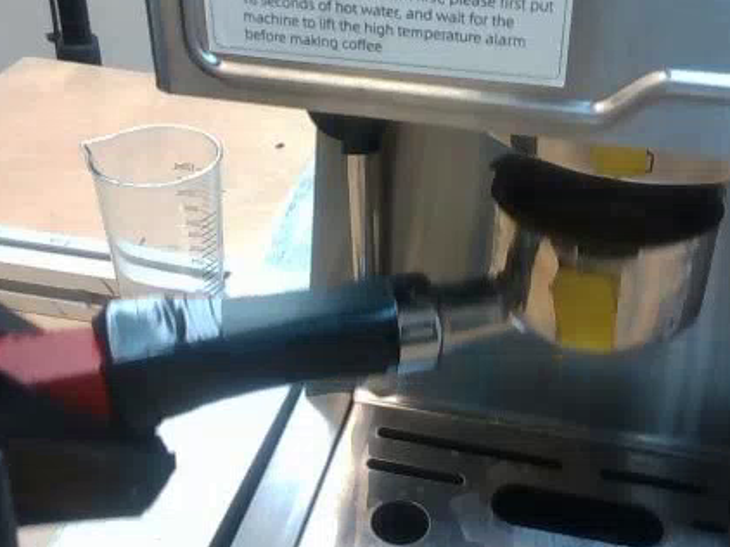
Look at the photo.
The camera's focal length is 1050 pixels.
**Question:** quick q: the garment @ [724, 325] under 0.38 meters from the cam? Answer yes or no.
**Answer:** The camera can't see the garment from here.

**Question:** Determine the distance from point [57, 390] to the dark handle @ [275, 331]. [metres] Tell me briefly.
**Answer:** Estimated: 0.052 meters.

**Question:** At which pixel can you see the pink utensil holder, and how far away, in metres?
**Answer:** I'd need a view that shows the pink utensil holder, and this one doesn't.

**Question:** Is point [37, 64] nearer to the camera than point [455, 116], or the other way round? Answer in a sentence.
**Answer:** I'd say point [455, 116].

